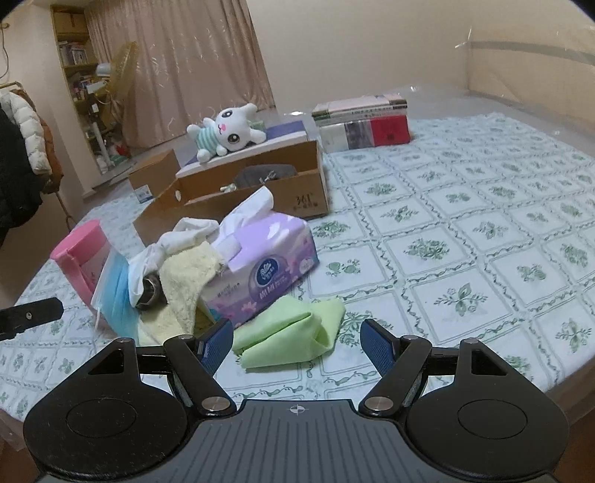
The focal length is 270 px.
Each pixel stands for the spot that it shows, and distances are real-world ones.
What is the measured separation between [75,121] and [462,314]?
237.1cm

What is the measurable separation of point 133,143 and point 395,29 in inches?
88.28

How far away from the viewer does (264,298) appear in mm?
277

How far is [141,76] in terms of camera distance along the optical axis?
1.706 m

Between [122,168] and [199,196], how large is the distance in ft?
4.896

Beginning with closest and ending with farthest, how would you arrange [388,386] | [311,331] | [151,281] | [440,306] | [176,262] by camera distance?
[388,386] → [311,331] → [440,306] → [176,262] → [151,281]

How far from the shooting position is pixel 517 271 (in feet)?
0.748

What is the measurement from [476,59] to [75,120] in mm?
2715

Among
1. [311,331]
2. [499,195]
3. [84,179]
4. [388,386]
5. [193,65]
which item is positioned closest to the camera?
[388,386]

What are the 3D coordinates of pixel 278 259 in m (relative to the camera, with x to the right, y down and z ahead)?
(-0.018, 0.003, 0.277)

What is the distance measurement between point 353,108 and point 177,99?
6.369 ft

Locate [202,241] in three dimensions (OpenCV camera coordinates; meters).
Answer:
(-0.100, -0.017, 0.287)

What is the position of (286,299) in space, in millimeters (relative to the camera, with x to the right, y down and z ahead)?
(-9, 42, 272)

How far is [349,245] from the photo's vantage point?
0.336 metres

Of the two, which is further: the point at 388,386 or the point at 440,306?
the point at 440,306

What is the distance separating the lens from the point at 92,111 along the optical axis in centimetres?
131.8

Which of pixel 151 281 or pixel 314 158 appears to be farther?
pixel 314 158

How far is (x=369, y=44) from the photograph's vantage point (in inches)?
45.10

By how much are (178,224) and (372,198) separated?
0.289 m

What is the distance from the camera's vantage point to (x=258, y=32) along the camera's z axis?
3.588ft

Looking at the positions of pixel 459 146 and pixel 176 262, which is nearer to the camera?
pixel 176 262

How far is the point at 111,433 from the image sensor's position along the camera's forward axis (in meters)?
0.039

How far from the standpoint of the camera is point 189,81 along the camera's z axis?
1794 mm
